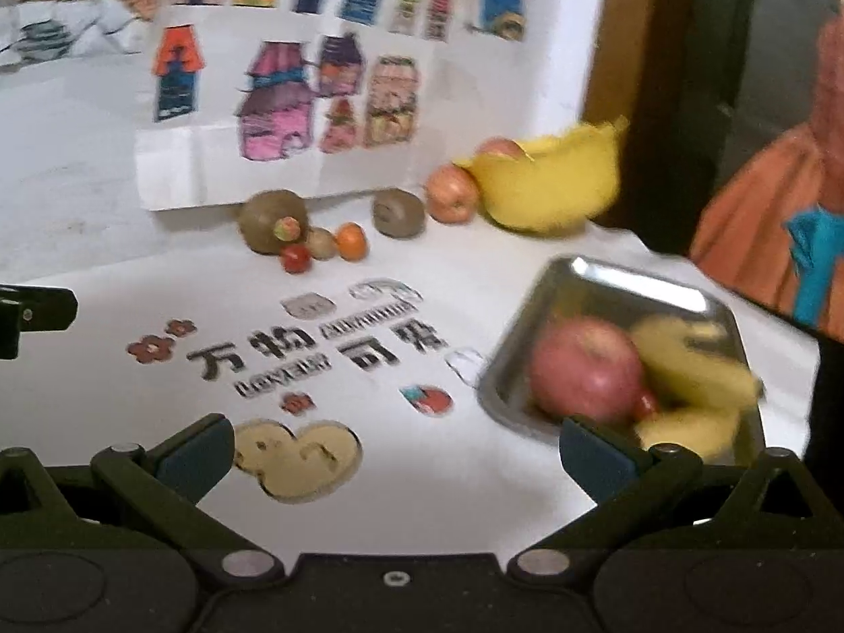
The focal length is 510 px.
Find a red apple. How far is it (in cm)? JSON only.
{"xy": [586, 377], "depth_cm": 27.0}
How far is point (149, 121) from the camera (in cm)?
36.0
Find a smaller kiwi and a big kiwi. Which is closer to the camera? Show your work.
Smaller kiwi: at (400, 212), depth ≈ 50.8 cm
Big kiwi: at (270, 220), depth ≈ 42.4 cm
Comparison: 42.4 < 50.8
Closer to the camera: big kiwi
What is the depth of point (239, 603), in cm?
4.8
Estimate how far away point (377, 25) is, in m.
0.464
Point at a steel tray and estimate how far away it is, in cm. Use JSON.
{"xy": [626, 274], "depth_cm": 49.6}
